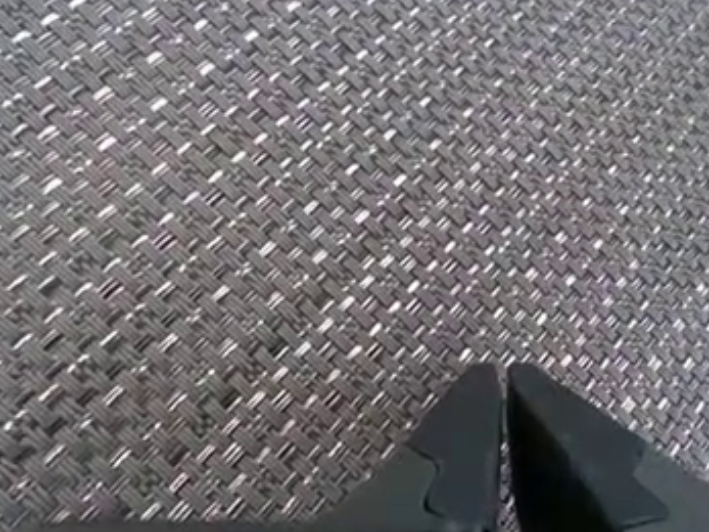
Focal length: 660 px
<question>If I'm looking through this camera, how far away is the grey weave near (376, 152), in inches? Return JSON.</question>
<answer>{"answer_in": 4.7}</answer>
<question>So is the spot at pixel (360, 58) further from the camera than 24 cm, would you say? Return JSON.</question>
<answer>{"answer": false}</answer>
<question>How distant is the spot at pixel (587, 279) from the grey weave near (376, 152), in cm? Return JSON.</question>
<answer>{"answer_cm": 4.7}</answer>
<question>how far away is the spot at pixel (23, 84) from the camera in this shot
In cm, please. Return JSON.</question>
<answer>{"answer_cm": 10.7}</answer>
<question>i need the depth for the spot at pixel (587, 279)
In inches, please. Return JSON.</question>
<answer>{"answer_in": 4.9}</answer>
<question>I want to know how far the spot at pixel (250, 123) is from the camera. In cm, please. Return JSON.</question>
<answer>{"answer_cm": 11.5}</answer>
